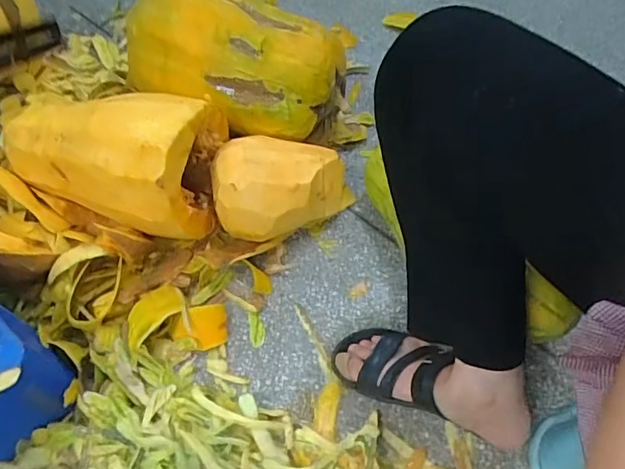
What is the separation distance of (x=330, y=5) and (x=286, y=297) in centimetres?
54.9

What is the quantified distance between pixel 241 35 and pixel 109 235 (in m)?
0.300

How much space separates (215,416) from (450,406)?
269 millimetres

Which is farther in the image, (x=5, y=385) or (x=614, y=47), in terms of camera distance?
(x=614, y=47)

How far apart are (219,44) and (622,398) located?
57.3cm

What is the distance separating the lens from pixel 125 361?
61.8 centimetres

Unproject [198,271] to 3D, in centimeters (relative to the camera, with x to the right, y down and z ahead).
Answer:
(-15.6, 5.1, 67.9)

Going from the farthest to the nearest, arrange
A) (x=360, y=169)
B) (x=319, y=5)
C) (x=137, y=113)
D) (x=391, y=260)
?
1. (x=319, y=5)
2. (x=360, y=169)
3. (x=391, y=260)
4. (x=137, y=113)

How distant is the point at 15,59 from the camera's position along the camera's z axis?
768 mm

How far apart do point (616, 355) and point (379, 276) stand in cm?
36.5

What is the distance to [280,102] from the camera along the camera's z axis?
65.3 cm

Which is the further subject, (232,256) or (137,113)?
(232,256)

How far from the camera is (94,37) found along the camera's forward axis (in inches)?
35.14

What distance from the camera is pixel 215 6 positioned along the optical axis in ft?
2.070

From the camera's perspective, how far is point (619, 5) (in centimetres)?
81.6

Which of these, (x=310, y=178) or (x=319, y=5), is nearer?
(x=310, y=178)

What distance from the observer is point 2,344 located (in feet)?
1.654

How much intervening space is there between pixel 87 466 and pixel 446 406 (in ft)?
1.312

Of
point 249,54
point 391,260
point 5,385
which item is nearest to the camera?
point 5,385

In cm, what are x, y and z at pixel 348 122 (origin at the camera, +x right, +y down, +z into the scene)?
(5.8, -18.2, 81.1)

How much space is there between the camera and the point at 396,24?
0.849m

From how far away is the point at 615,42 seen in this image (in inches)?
32.79

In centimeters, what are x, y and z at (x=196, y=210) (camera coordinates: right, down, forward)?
(-15.1, -3.1, 64.8)
